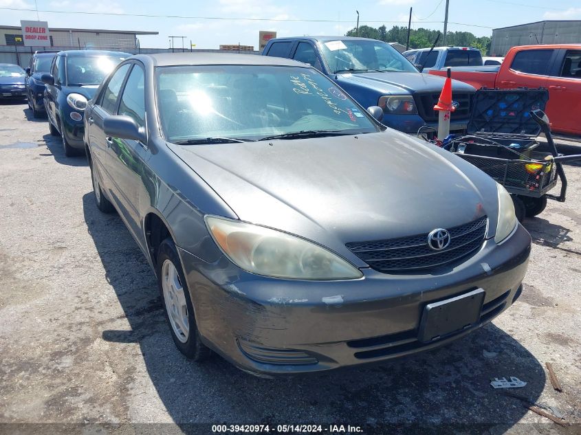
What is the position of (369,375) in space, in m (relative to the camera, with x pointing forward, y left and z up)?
(2.63, -0.42, -0.85)

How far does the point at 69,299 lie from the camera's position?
3.44 meters

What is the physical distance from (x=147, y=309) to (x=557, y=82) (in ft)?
25.3

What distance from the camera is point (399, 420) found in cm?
231

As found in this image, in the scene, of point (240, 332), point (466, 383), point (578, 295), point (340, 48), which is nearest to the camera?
point (240, 332)

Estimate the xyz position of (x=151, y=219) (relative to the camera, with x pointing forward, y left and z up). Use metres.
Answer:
(2.93, 0.83, -0.01)

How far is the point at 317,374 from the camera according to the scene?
2.10 m

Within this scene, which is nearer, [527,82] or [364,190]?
[364,190]

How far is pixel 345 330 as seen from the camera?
2.04 meters

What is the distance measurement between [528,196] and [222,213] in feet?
12.6

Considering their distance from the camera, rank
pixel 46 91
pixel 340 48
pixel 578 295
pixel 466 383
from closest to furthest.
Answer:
pixel 466 383 < pixel 578 295 < pixel 340 48 < pixel 46 91

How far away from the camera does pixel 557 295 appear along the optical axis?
353 cm

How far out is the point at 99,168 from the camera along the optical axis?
15.1ft

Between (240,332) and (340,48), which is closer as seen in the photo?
(240,332)

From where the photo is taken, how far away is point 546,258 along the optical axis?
13.7ft

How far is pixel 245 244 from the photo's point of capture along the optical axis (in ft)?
6.89

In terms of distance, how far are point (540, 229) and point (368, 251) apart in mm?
3506

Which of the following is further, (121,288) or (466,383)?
(121,288)

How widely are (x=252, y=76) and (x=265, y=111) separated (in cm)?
39

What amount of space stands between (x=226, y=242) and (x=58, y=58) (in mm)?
8698

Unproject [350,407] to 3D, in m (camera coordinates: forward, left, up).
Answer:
(2.39, -0.29, -0.93)

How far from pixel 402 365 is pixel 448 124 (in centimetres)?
407

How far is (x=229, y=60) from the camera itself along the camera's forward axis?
148 inches
